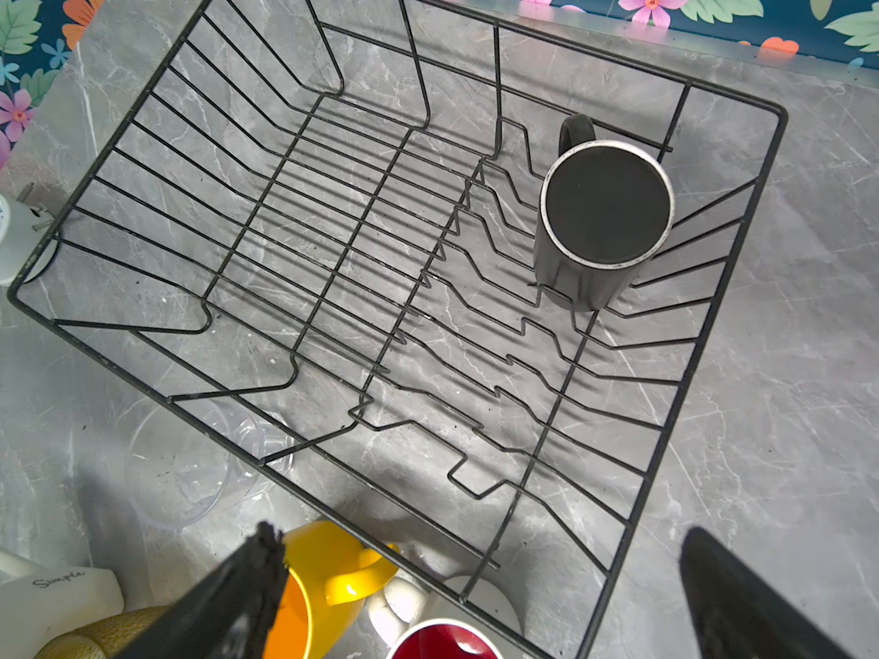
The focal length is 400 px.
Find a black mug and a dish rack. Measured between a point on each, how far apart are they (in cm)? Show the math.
Black mug: pixel (605, 198), depth ≈ 24.4 cm
Dish rack: pixel (295, 222), depth ≈ 40.2 cm
Difference across the image ≈ 25.8 cm
Depth difference = 40.2 − 24.4 = 15.8 cm
Straight-line distance = √(difference across the image² + depth difference²) = √(25.8² + 15.8²) = 30.3 cm
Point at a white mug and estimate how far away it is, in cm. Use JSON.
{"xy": [444, 655], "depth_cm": 29.4}
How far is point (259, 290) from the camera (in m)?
0.403
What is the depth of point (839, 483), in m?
0.302
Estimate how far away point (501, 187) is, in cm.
39.2
